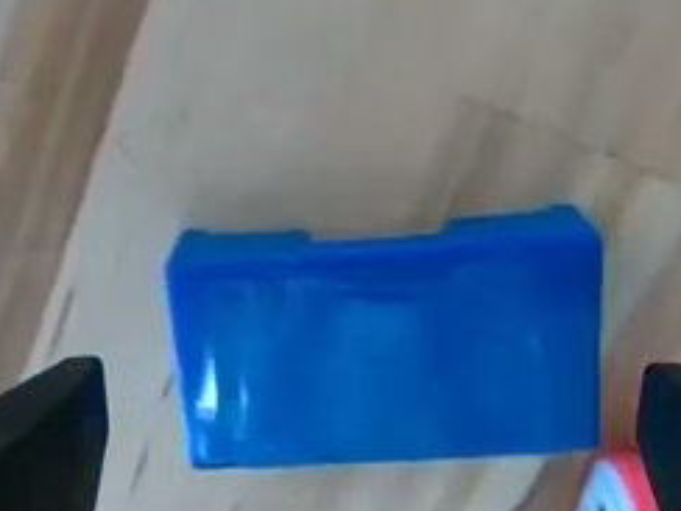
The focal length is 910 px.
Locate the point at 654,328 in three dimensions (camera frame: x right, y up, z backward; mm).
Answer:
(51, -12, -150)

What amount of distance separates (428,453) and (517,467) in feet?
0.094

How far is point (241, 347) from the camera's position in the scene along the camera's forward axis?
0.131m

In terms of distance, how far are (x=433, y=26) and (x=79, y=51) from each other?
0.052 meters

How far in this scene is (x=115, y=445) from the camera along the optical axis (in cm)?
15.6

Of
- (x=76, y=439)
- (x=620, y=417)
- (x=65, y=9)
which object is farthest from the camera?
(x=620, y=417)

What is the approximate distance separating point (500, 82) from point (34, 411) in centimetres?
8.2

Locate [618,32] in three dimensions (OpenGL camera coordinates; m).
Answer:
(0.040, 0.032, -0.133)

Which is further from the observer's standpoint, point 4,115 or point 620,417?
point 620,417

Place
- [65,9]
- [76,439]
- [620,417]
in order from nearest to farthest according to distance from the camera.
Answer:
[76,439] → [65,9] → [620,417]

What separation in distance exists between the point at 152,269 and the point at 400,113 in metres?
0.047

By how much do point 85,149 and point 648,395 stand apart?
87 mm

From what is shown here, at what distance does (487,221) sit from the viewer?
0.138 metres

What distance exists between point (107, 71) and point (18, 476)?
72 mm

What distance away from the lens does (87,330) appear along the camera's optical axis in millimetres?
148

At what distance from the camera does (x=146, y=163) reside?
0.138 m

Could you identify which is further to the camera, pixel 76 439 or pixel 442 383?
pixel 442 383

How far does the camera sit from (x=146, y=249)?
0.143 m

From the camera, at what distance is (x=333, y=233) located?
0.143 meters

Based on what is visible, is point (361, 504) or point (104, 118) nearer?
point (104, 118)

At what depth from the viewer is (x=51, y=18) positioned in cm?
13.1

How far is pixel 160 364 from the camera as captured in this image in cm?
15.1

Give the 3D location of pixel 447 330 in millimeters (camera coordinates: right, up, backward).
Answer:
(15, -11, -130)
